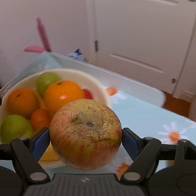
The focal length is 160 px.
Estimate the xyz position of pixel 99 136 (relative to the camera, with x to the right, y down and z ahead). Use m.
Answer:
(0.001, 0.028, 0.115)

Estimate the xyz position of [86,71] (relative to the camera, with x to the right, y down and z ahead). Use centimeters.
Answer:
(-2.2, -5.4, 31.5)

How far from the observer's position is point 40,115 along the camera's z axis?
0.739 feet

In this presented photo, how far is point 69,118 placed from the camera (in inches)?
4.82

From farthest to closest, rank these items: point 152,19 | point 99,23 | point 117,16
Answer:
1. point 99,23
2. point 117,16
3. point 152,19

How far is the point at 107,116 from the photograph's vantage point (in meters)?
0.130

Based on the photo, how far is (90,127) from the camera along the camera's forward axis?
119 millimetres

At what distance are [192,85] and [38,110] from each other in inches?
48.86

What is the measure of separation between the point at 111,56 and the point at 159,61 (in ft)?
1.409

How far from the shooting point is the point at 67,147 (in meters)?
0.112

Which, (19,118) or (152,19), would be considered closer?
(19,118)

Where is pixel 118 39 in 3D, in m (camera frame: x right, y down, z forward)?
(0.169, -0.466, 1.215)

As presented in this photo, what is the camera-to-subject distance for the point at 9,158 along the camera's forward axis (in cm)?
7.7

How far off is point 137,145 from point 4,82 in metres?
0.853

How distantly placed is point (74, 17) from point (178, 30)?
74.3cm

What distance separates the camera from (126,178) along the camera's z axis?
0.190 feet

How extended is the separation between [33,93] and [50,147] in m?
0.095

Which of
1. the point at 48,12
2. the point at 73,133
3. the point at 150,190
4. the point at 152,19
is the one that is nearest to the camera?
the point at 150,190

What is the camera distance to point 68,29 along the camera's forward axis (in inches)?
41.53

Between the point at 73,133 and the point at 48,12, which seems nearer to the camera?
the point at 73,133

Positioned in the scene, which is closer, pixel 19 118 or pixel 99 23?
pixel 19 118

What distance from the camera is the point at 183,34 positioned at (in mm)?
897

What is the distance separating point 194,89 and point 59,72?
120.0 cm
